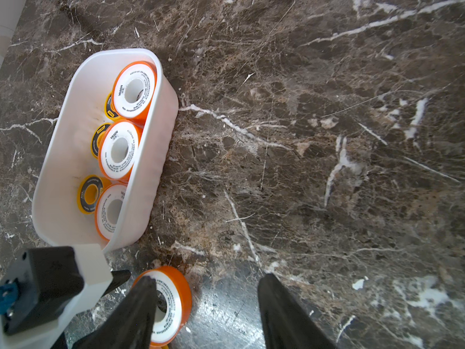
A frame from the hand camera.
In this photo, the way the orange-rimmed spool at pixel (170,302) must go, left or right, to reach the white storage box at pixel (67,127) is left.
Sliding the white storage box at pixel (67,127) over to the orange-rimmed spool at pixel (170,302) would move it in the image in this vertical direction: down.
